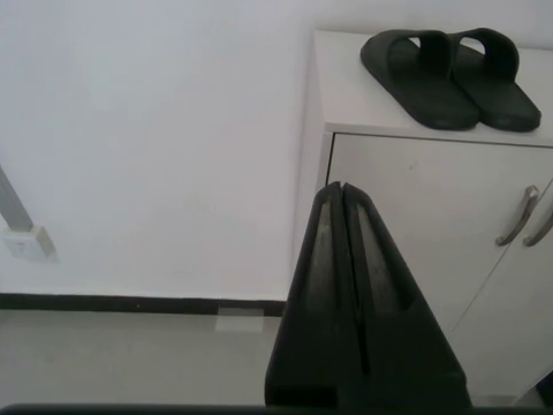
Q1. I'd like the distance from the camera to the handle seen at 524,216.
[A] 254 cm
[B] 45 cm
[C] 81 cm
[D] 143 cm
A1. [B]

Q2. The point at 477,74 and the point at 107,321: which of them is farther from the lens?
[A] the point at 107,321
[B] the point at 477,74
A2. [A]

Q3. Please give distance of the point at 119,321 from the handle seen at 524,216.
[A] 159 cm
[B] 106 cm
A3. [B]

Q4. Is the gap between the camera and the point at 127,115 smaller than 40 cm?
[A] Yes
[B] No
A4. [B]

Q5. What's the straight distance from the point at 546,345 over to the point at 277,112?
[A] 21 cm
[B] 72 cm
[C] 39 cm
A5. [B]

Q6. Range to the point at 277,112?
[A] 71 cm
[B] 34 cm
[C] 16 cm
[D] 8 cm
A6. [A]

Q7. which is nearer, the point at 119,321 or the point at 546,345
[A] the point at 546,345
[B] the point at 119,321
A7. [A]

